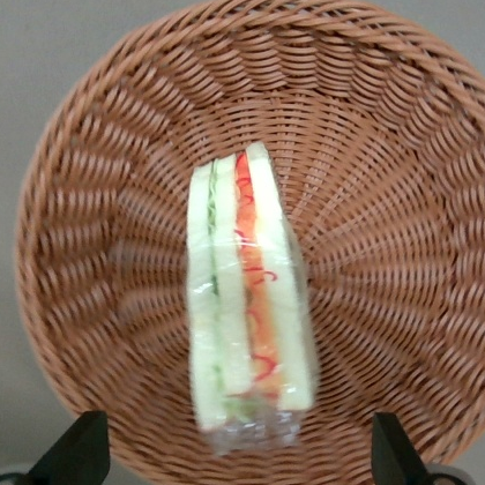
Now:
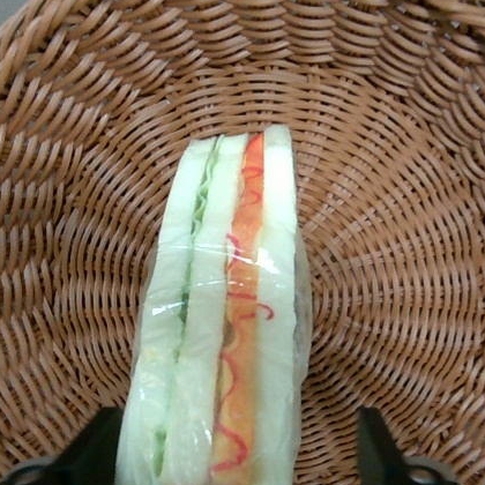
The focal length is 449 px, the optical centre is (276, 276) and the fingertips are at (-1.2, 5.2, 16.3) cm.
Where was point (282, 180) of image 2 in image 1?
[265, 183]
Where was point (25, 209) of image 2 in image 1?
[85, 246]
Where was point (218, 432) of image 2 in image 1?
[254, 358]
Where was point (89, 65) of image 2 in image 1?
[111, 131]
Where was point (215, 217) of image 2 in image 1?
[223, 220]
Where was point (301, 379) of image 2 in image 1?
[306, 316]
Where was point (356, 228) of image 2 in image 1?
[332, 205]
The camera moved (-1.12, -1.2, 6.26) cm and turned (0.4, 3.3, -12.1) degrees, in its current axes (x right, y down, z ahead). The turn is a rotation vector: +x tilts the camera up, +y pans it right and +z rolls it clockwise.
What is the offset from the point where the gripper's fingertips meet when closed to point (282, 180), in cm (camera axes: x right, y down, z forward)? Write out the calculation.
Match in image 1: (265, 183)
Lens distortion: small
Corrected for the turn = (265, 183) rotated by (-0.4, -3.3, 12.1) degrees = (259, 183)
Parallax in x = 259 - 282 = -23 px
Pixels from centre = 259 - 276 = -17 px
Depth = (focal length · move right - pixels from centre · move ahead) / parallax = (449 · (-1.12) - (-17) · 6.26) / (-23) = (-502.88 - (-106.42)) / (-23) = -396.46 / (-23) = 17.2 cm
Right of the camera = (x - centre x) · depth / focal length = (282 - 276) · 17.2 / 449 = 0.2 cm
Down from the camera = (y - centre y) · depth / focal length = (180 - 276) · 17.2 / 449 = -3.7 cm
Offset = (right, down, depth) - fingertips = (0.2, -3.7, 17.2) - (-1.2, 5.2, 16.3) = (1.4, -8.9, 0.9) cm
If I closed now, would that point be between the fingertips? no
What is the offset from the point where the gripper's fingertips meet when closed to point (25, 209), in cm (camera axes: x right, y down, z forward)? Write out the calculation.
Match in image 1: (85, 246)
Lens distortion: small
Corrected for the turn = (85, 246) rotated by (-0.4, -3.3, 12.1) degrees = (65, 205)
Parallax in x = 65 - 25 = 40 px
Pixels from centre = 65 - 276 = -211 px
Depth = (focal length · move right - pixels from centre · move ahead) / parallax = (449 · (-1.12) - (-211) · 6.26) / 40 = (-502.88 - (-1320.86)) / 40 = 817.98 / 40 = 20.4 cm
Right of the camera = (x - centre x) · depth / focal length = (25 - 276) · 20.4 / 449 = -11.4 cm
Down from the camera = (y - centre y) · depth / focal length = (209 - 276) · 20.4 / 449 = -3.0 cm
Offset = (right, down, depth) - fingertips = (-11.4, -3.0, 20.4) - (-1.2, 5.2, 16.3) = (-10.2, -8.2, 4.1) cm
If I closed now, would that point be between the fingertips? no
